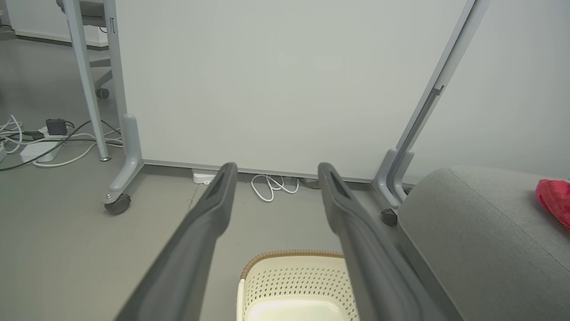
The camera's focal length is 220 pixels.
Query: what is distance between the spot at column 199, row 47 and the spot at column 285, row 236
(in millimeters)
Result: 617 mm.
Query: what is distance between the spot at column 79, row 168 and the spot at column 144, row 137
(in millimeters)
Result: 293 mm.
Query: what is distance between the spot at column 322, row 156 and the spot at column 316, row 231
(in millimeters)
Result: 276 mm.
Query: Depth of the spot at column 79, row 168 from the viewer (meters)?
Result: 0.756 m.
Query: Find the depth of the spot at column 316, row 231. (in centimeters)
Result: 74.0 cm.
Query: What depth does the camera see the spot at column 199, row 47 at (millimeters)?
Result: 600 mm.
